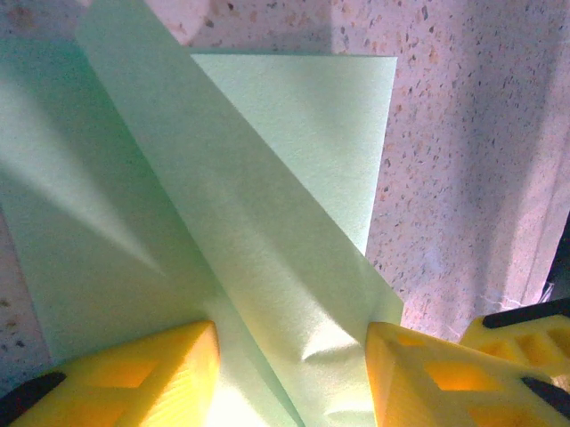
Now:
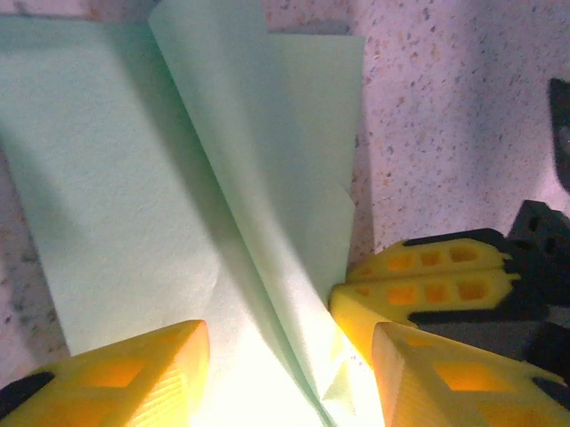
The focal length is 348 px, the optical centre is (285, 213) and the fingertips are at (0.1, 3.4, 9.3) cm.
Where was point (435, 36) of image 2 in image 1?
[433, 37]
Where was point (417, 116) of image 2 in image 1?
[414, 124]
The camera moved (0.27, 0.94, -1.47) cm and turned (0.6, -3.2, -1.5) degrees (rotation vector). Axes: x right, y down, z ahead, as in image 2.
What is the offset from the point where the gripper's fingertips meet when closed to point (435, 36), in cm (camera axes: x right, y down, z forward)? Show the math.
In image 1: (433, 37)
Lens distortion: small
With the camera's turn undone = (433, 37) rotated by (-0.6, 3.2, 1.5) degrees = (460, 41)
Parallax in x = 460 − 435 = 25 px
Pixels from centre = 460 − 285 = 175 px
Depth = (focal length × move right − pixels from centre × move ahead) ÷ parallax = (348 × 0.27 − 175 × (-1.47)) ÷ 25 = (93.96 − (-257.25)) ÷ 25 = 351.21 ÷ 25 = 14.0 cm
Right of the camera = (x − centre x) × depth ÷ focal length = (435 − 285) × 14.0 ÷ 348 = 6.0 cm
Down from the camera = (y − centre y) × depth ÷ focal length = (36 − 213) × 14.0 ÷ 348 = -7.1 cm
From the fingertips = (right, down, depth) − fingertips = (6.0, -7.1, 14.0) − (0.1, 3.4, 9.3) = (5.9, -10.5, 4.7) cm
Between the fingers? no
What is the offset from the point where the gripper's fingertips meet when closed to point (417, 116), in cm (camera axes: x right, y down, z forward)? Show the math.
In image 1: (414, 124)
Lens distortion: small
With the camera's turn undone = (414, 124) rotated by (-0.6, 3.2, 1.5) degrees = (439, 130)
Parallax in x = 439 − 417 = 22 px
Pixels from centre = 439 − 285 = 154 px
Depth = (focal length × move right − pixels from centre × move ahead) ÷ parallax = (348 × 0.27 − 154 × (-1.47)) ÷ 22 = (93.96 − (-226.38)) ÷ 22 = 320.34 ÷ 22 = 14.6 cm
Right of the camera = (x − centre x) × depth ÷ focal length = (417 − 285) × 14.6 ÷ 348 = 5.5 cm
Down from the camera = (y − centre y) × depth ÷ focal length = (116 − 213) × 14.6 ÷ 348 = -4.1 cm
From the fingertips = (right, down, depth) − fingertips = (5.5, -4.1, 14.6) − (0.1, 3.4, 9.3) = (5.4, -7.5, 5.3) cm
Between the fingers? no
